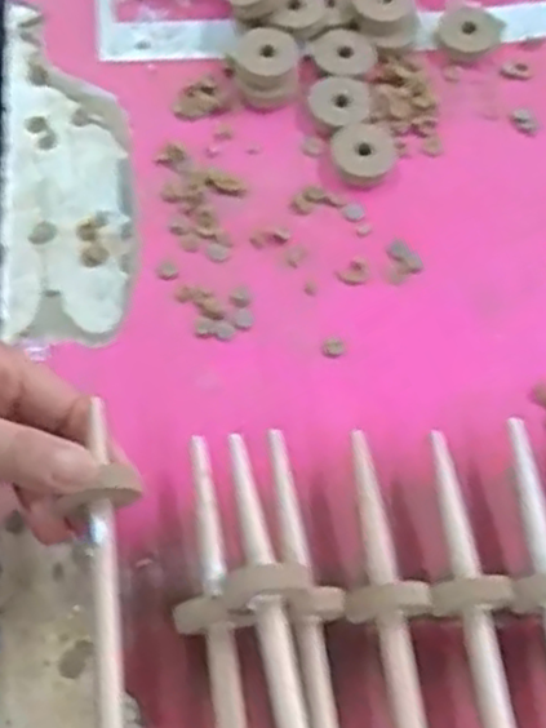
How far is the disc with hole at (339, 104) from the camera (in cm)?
50.5
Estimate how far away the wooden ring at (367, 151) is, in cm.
49.2
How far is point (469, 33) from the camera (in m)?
0.524
